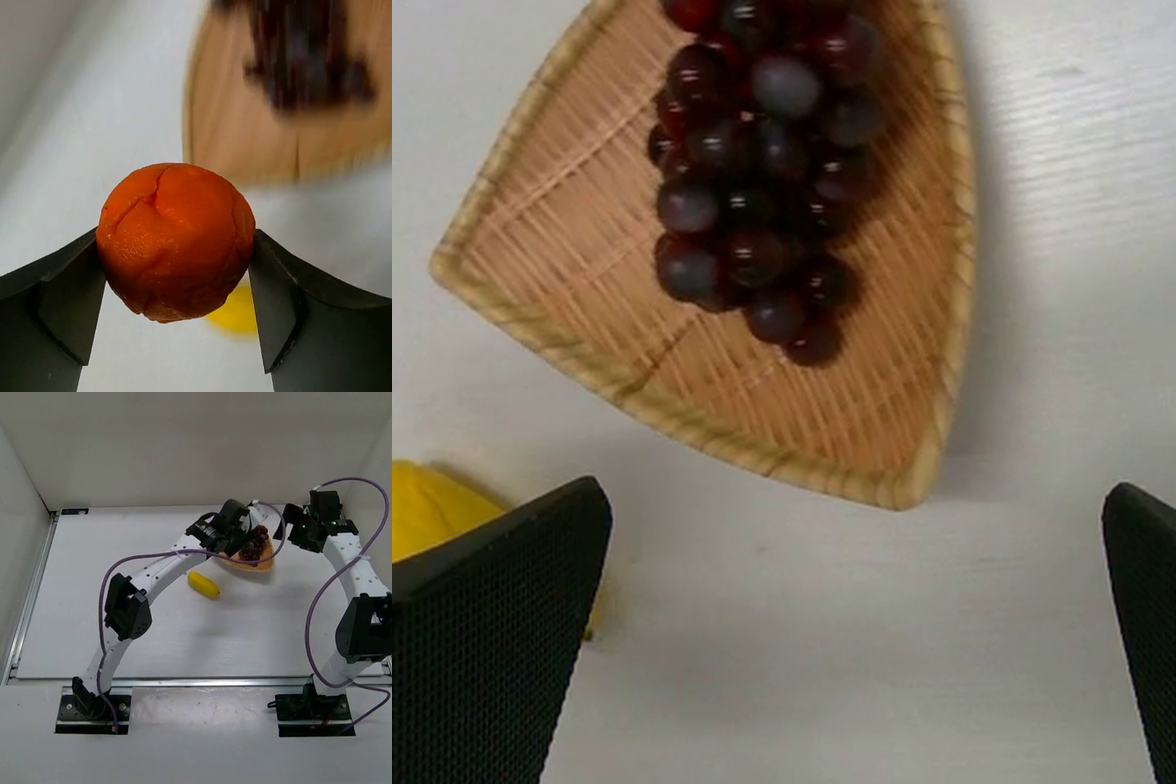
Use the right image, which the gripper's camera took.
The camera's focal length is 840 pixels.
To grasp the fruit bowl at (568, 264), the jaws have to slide left.
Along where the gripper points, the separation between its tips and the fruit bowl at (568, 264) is 17.3 cm.
